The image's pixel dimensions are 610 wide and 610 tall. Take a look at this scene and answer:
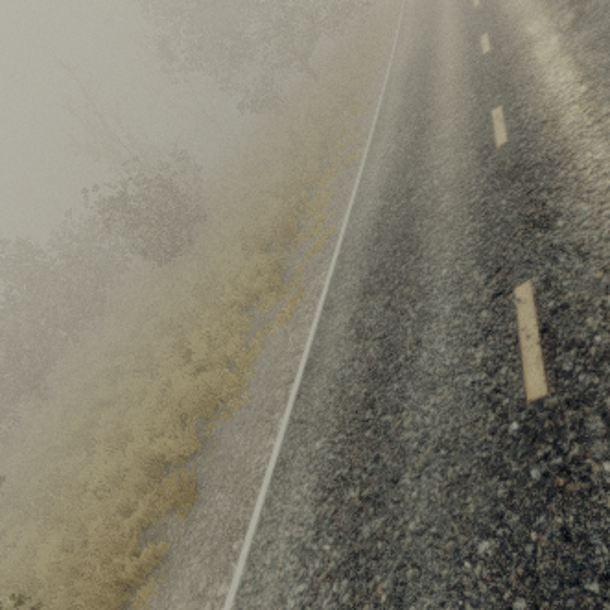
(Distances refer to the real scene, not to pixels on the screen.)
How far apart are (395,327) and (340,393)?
105 centimetres

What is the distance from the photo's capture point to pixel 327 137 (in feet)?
66.8

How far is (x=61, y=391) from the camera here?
22379 mm

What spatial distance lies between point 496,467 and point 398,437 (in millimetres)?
1261

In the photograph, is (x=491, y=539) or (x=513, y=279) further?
(x=513, y=279)

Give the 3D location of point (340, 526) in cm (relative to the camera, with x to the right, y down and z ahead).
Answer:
(30, 199, 569)

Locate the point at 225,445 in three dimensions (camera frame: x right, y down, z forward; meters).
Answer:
(-1.25, 2.11, 9.33)

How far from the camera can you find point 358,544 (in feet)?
17.5

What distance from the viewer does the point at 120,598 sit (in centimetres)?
829

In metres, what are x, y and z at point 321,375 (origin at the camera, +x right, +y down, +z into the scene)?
(0.20, 0.89, 8.10)

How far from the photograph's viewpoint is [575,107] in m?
7.75

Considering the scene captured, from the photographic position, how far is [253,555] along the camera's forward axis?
256 inches

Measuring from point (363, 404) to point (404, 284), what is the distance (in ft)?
6.39

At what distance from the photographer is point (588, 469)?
13.6ft

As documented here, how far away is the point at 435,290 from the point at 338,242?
14.7 ft

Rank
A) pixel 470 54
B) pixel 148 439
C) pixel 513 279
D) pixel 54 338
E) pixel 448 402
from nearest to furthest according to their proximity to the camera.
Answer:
pixel 448 402, pixel 513 279, pixel 148 439, pixel 470 54, pixel 54 338

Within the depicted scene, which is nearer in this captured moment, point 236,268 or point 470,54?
point 470,54

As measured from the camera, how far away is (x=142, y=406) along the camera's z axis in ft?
46.1

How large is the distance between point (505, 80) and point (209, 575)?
360 inches

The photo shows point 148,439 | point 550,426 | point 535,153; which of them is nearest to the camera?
point 550,426

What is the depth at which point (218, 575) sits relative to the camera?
703 cm

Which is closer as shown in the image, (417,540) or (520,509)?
(520,509)
